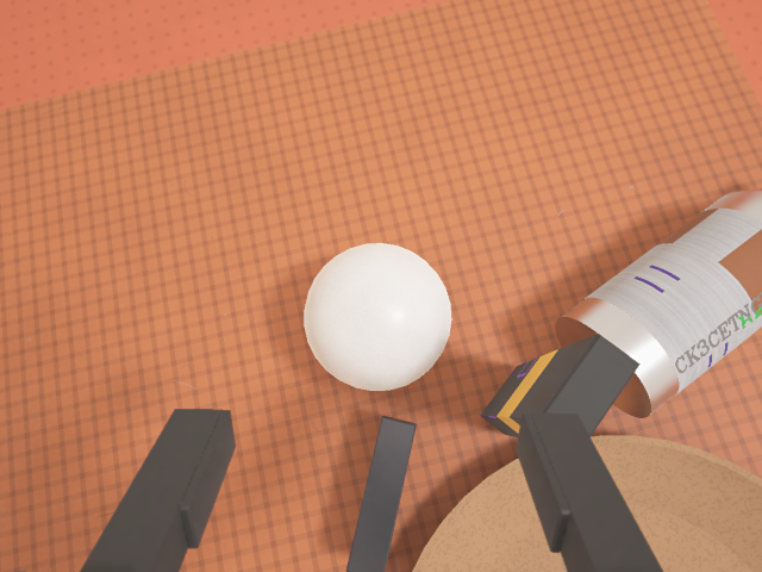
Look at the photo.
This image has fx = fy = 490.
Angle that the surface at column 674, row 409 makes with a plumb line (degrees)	90 deg
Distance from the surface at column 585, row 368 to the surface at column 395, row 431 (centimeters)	10.0 cm
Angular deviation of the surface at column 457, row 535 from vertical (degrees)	60 deg
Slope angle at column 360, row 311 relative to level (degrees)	10 deg
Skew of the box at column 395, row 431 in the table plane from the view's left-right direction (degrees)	76 deg
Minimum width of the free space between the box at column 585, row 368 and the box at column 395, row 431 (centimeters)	3.2 cm
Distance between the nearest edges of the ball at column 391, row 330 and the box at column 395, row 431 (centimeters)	1.1 cm
